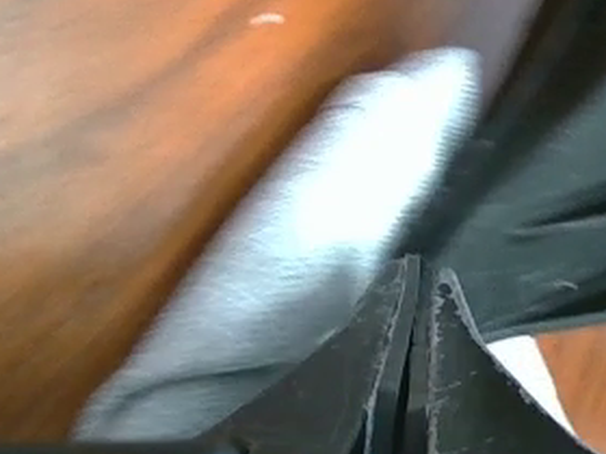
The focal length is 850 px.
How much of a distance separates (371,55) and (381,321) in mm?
72

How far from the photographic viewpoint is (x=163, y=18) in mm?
126

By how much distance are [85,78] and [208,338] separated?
4.2cm

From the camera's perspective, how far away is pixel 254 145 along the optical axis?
146 millimetres

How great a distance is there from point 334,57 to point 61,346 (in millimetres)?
70

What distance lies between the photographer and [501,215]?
15.3 cm

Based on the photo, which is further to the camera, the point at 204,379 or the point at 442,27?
the point at 442,27

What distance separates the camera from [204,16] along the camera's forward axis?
13.3 cm

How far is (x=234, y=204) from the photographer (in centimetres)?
14.6

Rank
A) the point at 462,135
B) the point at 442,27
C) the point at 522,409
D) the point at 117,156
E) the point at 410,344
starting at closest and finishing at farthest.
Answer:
the point at 522,409 → the point at 410,344 → the point at 117,156 → the point at 462,135 → the point at 442,27

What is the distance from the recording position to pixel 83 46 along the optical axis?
0.12m

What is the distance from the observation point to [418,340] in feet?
0.35

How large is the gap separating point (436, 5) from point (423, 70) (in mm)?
31

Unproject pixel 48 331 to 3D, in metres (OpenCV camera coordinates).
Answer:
(-0.033, 0.014, 0.122)

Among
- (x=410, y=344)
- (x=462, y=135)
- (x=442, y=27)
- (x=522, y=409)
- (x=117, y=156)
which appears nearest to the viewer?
(x=522, y=409)

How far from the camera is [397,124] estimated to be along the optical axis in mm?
154

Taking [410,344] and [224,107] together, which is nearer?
[410,344]

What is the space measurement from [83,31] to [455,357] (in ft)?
0.21

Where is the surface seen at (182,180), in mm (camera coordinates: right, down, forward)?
(-18, -7, 135)

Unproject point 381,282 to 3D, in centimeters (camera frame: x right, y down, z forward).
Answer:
(1.2, 0.8, 13.2)

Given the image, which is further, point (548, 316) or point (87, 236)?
point (548, 316)

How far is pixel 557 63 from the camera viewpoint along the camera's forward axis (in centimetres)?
15.1

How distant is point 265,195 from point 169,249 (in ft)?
0.06
